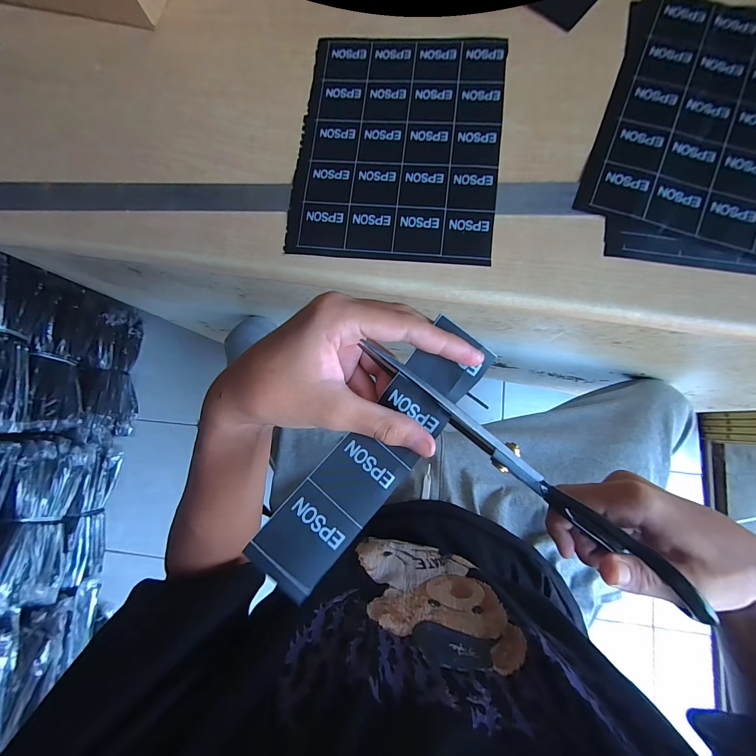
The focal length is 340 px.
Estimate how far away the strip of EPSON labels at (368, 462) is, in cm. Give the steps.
Edge pixels: (470, 336), (271, 579)
Actual size ≈ 17.0 cm
Size in the image = √((470 - 271)² + (579 - 336)²) = 314 px
Depth = focal length × actual size / size in the image = 340 × 17.0 / 314 = 18.4 cm
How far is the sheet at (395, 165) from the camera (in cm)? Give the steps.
Edge pixels: (395, 39), (395, 261)
Actual size ≈ 19.1 cm
Size in the image = 261 - 39 = 222 px
Depth = focal length × actual size / size in the image = 340 × 19.1 / 222 = 29.3 cm
